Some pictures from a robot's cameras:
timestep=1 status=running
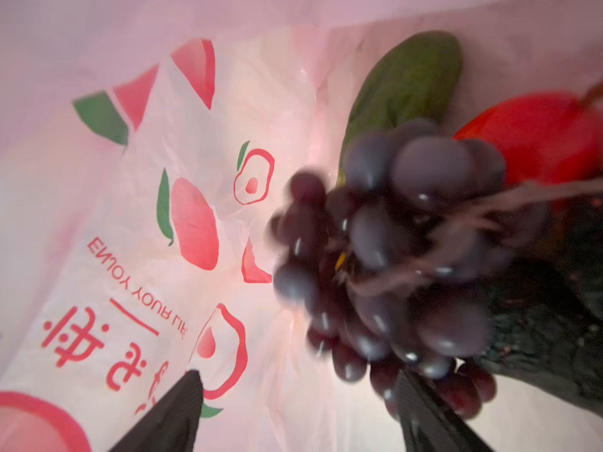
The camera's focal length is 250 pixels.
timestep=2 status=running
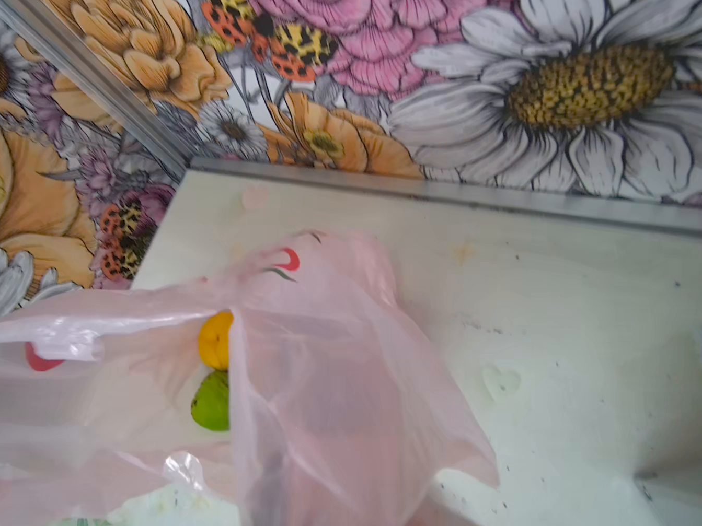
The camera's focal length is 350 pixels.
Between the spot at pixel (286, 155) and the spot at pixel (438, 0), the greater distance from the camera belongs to the spot at pixel (286, 155).
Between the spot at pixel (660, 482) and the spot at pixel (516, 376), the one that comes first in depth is the spot at pixel (660, 482).
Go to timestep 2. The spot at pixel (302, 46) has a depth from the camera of 364 millimeters.
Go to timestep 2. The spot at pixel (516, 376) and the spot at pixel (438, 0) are 319 millimeters apart.
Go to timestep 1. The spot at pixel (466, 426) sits 63 millimeters from the camera.
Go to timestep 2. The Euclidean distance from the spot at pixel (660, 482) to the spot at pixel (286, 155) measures 532 millimeters.
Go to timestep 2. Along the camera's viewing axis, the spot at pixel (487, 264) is 426 millimeters out.
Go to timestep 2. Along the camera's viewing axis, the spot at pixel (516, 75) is 330 millimeters out.
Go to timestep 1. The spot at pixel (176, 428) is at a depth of 70 millimeters.
